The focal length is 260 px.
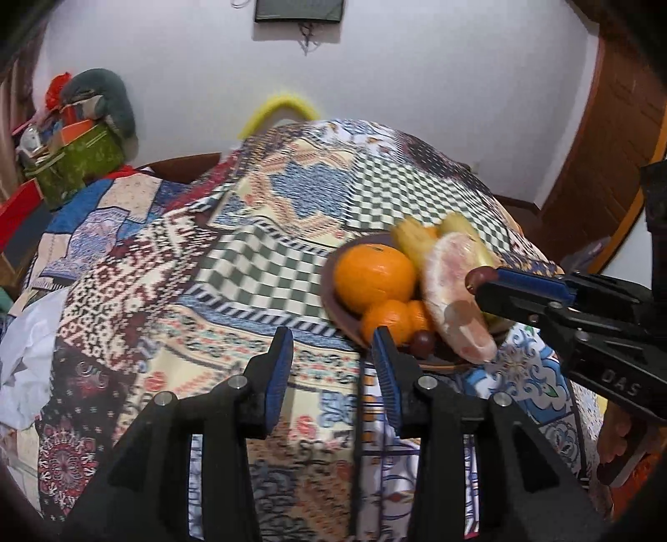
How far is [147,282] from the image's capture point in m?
0.196

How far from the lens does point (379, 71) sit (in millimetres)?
995

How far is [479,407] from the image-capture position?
0.064 m

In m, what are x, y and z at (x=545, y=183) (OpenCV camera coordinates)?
(1.817, -0.733, 1.554)

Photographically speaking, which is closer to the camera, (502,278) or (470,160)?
(502,278)

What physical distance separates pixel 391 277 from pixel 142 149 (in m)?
1.616

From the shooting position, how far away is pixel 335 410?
15.4 cm

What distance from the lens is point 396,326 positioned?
16.2cm

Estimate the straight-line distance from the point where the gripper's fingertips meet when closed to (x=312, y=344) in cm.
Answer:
6.4

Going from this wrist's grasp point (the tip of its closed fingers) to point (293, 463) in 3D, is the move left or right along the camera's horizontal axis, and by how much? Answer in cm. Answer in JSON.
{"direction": "left", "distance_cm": 2.5}

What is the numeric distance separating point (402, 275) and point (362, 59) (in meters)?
1.279

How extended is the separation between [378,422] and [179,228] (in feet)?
0.913

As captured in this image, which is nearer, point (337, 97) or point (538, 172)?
point (337, 97)

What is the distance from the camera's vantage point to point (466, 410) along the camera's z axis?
64mm

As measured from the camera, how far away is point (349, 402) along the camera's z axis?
0.159 m

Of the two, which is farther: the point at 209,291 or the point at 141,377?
the point at 209,291

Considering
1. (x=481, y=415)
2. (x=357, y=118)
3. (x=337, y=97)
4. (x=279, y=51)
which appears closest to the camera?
(x=481, y=415)

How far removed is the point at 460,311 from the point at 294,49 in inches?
51.65

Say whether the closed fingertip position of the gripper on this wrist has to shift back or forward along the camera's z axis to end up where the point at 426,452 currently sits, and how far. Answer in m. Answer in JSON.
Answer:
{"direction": "back", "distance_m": 0.081}

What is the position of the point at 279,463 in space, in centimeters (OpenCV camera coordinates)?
(-3.4, 11.9, 12.0)

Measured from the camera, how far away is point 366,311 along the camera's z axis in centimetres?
19.7

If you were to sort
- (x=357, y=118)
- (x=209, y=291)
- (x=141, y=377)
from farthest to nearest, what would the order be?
(x=357, y=118) > (x=209, y=291) > (x=141, y=377)

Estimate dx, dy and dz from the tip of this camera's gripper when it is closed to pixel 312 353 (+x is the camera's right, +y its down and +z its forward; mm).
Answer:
(-16, 28, 52)

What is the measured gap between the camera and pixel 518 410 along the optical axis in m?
0.055

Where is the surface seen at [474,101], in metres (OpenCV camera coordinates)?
(0.832, -0.991, 1.113)

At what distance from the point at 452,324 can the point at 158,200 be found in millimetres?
787

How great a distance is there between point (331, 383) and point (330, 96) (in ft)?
4.352
